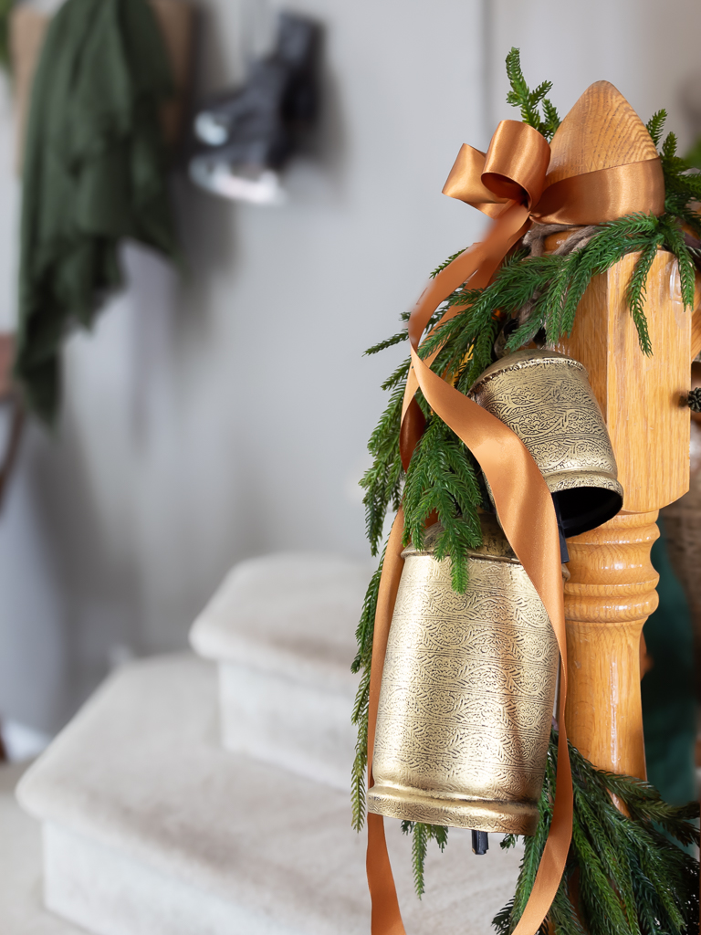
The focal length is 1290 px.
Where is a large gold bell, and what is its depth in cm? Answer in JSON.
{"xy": [465, 693], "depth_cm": 65.8}
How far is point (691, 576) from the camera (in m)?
1.068
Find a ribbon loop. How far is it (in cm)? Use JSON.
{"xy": [517, 162], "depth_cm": 72.4}
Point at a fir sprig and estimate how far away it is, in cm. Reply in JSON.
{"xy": [531, 99], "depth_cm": 76.6}
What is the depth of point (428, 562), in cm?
68.0
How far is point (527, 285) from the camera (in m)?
0.717
